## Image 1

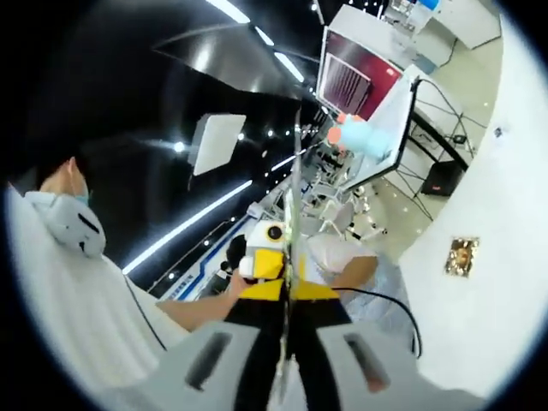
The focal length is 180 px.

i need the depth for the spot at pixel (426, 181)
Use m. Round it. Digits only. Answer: 1.3
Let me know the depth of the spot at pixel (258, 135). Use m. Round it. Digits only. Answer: 4.0
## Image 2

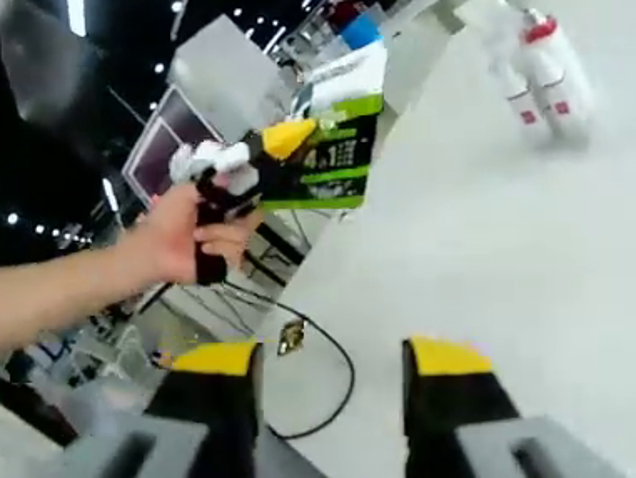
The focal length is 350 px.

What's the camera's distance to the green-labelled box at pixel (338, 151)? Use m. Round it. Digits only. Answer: 0.3
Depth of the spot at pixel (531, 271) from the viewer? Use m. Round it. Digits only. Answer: 0.3
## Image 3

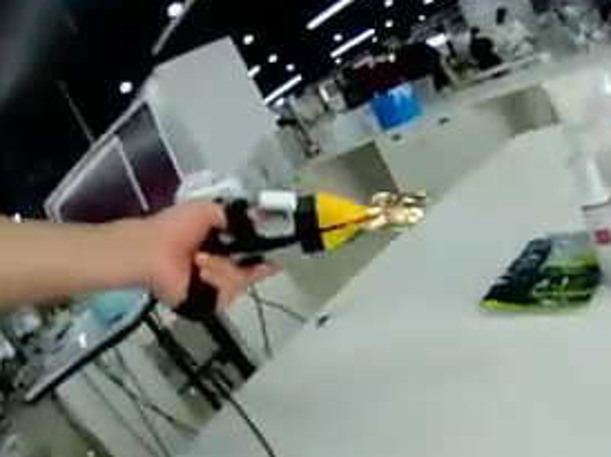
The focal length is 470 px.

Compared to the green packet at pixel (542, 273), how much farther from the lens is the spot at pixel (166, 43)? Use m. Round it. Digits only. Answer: 4.1
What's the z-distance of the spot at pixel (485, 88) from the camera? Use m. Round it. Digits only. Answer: 3.3
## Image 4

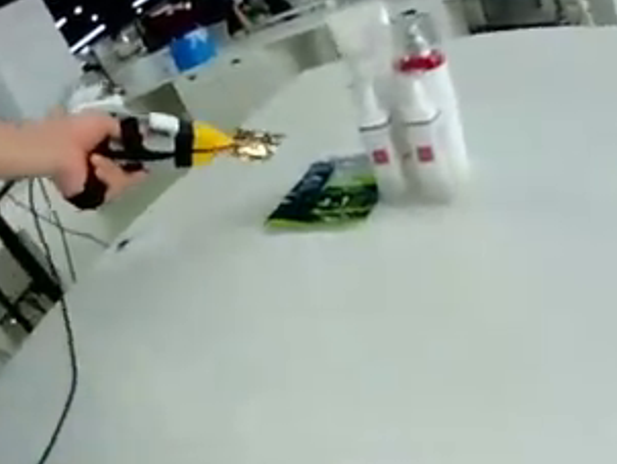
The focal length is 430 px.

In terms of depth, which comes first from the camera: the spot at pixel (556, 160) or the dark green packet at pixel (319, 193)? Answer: spot at pixel (556, 160)
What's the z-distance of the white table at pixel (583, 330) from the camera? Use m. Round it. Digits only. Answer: 0.2
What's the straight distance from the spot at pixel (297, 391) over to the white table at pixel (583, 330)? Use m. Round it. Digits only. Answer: 0.2
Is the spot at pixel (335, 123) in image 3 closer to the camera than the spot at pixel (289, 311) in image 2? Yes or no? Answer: No.
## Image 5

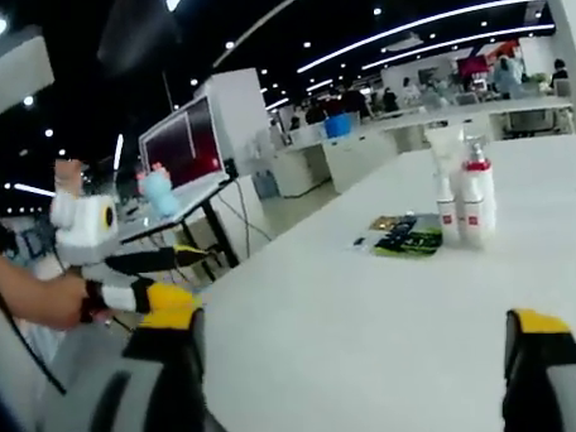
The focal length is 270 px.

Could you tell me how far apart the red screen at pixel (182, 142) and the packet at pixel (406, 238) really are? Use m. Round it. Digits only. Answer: 0.7
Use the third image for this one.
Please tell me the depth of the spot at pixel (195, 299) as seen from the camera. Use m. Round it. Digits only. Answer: 0.4
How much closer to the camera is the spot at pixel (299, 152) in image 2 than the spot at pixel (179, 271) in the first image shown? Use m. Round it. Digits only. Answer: 2.9
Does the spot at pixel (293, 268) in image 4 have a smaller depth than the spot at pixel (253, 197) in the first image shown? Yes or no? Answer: Yes.
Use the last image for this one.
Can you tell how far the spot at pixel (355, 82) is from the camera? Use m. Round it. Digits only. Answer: 4.9
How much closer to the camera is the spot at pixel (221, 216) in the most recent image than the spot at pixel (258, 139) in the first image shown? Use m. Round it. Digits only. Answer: 2.1
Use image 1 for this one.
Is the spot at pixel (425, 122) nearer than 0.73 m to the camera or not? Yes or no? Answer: Yes.
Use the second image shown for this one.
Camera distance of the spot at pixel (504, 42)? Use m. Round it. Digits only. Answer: 0.3
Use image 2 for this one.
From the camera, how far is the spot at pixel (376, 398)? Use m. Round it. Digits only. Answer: 0.3
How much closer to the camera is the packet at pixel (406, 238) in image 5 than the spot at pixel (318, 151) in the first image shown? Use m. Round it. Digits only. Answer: 5.3
